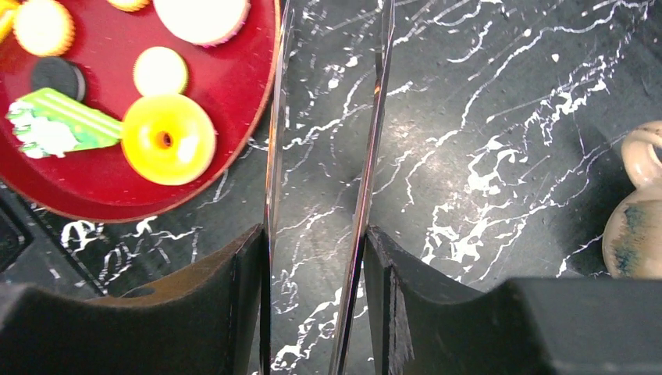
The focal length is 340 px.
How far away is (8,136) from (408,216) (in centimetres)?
36.4

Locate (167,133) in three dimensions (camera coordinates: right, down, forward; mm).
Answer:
(-126, -44, 259)

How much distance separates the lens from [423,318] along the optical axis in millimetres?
56

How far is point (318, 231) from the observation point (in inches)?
10.96

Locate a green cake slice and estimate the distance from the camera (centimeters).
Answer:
(55, 124), 25.3 centimeters

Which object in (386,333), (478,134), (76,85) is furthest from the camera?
(76,85)

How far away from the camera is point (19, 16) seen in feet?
0.920

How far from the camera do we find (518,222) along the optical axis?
255 mm

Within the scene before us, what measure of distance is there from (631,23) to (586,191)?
0.119 metres

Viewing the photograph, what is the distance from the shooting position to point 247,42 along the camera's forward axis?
26.7 cm

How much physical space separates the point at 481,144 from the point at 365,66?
0.106 m

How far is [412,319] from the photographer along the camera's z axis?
0.063 m

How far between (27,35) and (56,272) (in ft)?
0.695

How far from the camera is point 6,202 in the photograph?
1.059 ft

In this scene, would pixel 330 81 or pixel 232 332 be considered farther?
pixel 330 81

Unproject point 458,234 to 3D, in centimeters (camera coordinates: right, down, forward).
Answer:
(9.9, 3.4, 26.3)

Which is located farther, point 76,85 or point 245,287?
point 76,85

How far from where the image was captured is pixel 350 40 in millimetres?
260
